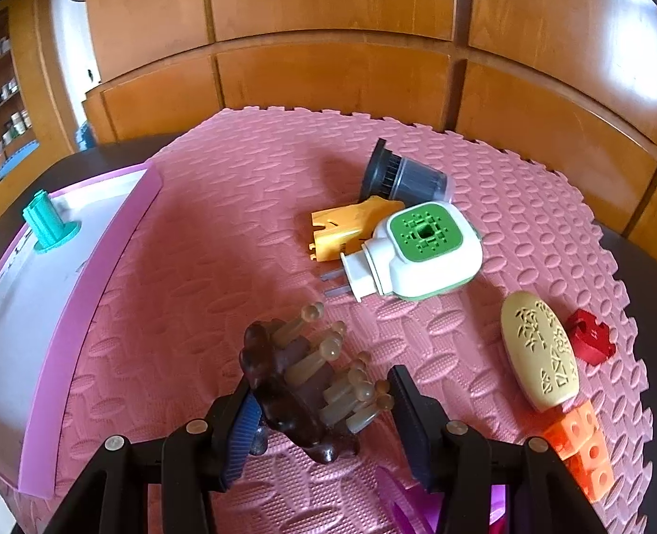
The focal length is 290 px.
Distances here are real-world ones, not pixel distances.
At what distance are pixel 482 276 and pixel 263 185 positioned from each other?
0.197m

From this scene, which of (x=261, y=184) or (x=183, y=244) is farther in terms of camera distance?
(x=261, y=184)

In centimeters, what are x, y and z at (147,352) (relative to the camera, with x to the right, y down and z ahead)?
(-10.8, 4.8, 14.3)

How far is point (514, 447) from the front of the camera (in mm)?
62

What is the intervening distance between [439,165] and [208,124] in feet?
1.095

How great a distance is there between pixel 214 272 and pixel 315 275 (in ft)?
0.226

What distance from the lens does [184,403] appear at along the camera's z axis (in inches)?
4.91

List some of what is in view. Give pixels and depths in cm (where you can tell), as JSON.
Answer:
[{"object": "red block", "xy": [589, 336]}, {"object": "pink foam mat", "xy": [238, 248], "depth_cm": 20.0}, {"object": "dark grey cylinder", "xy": [403, 177], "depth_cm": 18.9}, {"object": "dark brown scalp massager", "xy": [303, 384], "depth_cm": 8.7}]

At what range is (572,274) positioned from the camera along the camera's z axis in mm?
189

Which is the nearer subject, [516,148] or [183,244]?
[183,244]

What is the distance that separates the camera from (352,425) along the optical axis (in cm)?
8.6

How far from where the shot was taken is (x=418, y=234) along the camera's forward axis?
15.2 centimetres

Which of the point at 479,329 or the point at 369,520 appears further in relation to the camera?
the point at 479,329

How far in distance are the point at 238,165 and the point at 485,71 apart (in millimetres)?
339

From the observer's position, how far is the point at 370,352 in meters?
0.148

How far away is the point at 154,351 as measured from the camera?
14.3cm

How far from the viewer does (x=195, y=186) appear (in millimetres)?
258

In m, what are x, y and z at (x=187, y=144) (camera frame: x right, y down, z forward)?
(-0.189, -0.171, 0.337)
